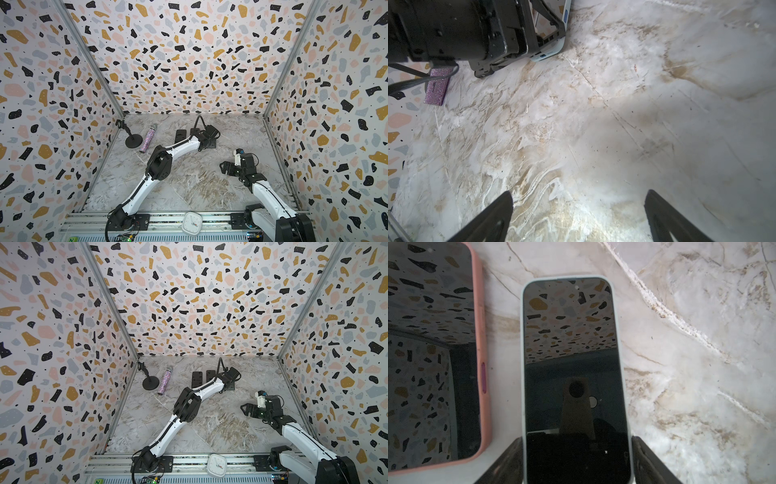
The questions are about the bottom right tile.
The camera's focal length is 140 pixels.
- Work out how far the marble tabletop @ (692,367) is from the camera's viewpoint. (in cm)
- Approx. 13.3cm.
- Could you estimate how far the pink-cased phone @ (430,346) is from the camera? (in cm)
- Approx. 9.4cm.
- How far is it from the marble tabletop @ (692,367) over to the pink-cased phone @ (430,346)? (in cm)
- Approx. 21.8cm.
